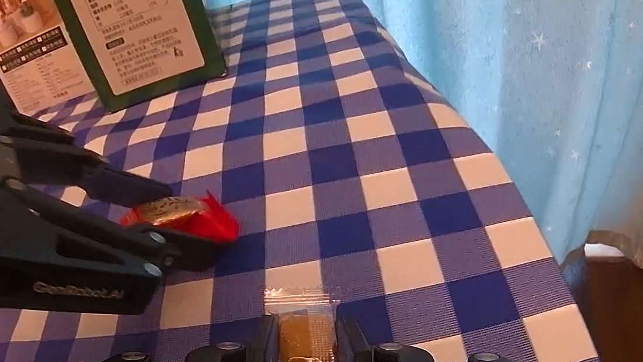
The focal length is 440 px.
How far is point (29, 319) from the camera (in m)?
0.229
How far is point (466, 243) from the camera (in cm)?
20.4
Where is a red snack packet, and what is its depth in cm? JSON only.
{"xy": [202, 217], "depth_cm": 22.1}
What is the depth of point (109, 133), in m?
0.348
